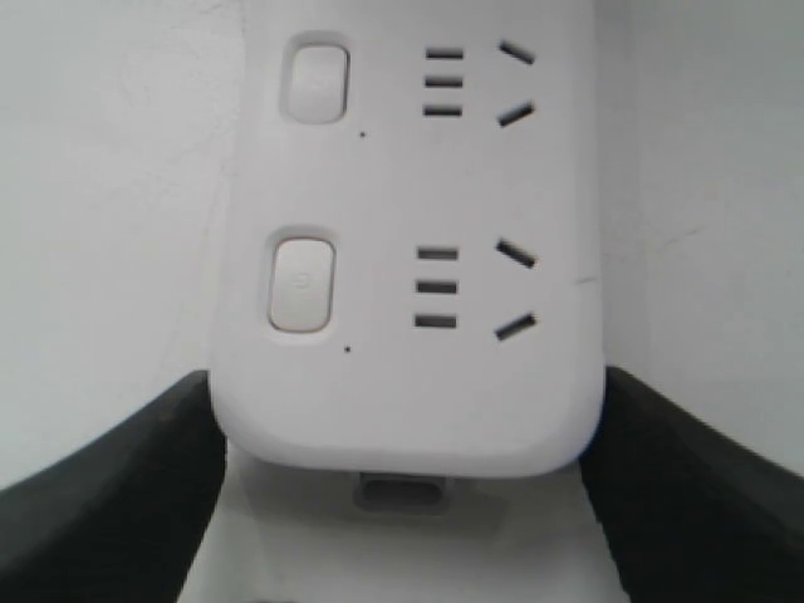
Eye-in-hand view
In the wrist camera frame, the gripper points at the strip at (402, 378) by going up.
